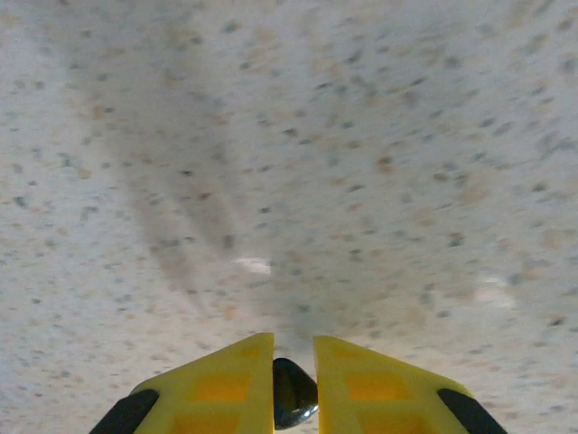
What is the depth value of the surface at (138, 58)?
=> 87 mm
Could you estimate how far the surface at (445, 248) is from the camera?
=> 86 mm
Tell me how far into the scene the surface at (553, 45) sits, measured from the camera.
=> 66 mm
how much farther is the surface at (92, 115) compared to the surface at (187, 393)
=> 32 mm
